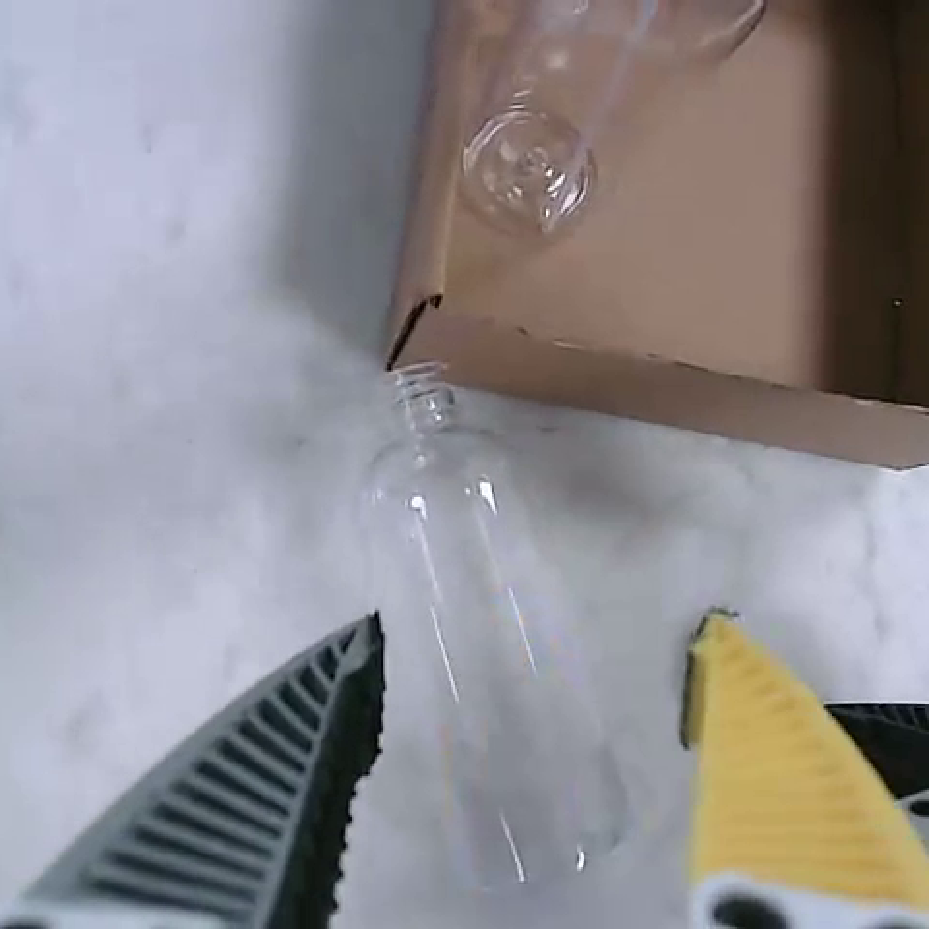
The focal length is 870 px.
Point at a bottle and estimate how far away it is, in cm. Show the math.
Location: (486, 662)
Opposite edges: (390, 376), (547, 879)
Size in pixels = √((547 − 390)² + (879 − 376)²) = 527 px
Real size ≈ 12.9 cm
Depth = focal length × real size / size in pixels = 870 × 12.9 / 527 = 21.3 cm
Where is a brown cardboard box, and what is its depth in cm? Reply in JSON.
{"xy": [808, 266], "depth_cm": 25.4}
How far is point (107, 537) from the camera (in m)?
0.20
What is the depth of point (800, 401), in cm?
20.2
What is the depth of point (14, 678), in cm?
19.5
